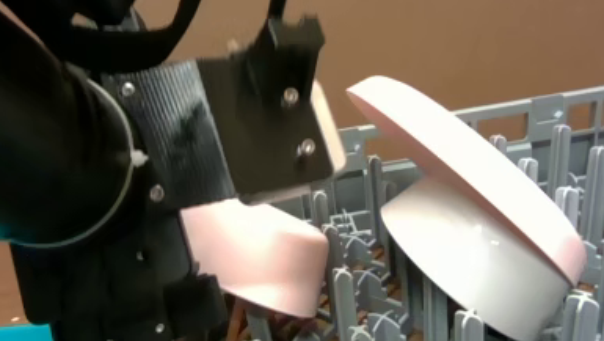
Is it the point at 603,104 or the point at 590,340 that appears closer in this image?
the point at 590,340

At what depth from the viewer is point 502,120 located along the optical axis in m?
0.484

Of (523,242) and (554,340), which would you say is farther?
(554,340)

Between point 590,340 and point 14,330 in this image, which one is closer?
point 590,340

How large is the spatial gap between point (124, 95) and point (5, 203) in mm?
71

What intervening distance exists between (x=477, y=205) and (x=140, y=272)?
173 millimetres

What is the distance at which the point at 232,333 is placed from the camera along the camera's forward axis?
0.288 m

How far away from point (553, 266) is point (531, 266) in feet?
0.037

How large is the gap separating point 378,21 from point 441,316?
0.360 m

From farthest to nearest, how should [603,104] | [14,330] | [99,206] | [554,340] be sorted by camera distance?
[603,104] → [14,330] → [554,340] → [99,206]

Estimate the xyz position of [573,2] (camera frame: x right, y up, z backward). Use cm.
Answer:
(28.1, 17.4, -56.6)

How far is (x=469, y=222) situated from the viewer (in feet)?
0.892

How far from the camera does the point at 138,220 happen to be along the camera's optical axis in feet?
0.584

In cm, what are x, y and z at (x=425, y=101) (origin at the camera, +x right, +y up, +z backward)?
(6.6, 3.7, -28.5)

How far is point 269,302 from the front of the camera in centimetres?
26.6

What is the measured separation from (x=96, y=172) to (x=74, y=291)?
0.062m

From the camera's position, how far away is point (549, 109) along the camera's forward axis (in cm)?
48.4

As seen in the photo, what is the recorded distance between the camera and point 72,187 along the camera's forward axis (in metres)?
0.130

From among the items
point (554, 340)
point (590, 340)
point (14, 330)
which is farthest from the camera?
point (14, 330)

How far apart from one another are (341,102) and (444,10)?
0.471ft

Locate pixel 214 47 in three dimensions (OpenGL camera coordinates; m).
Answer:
(-0.098, 0.134, -0.563)

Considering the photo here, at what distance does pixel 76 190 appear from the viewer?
0.435ft

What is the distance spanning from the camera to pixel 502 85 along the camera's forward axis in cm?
59.6
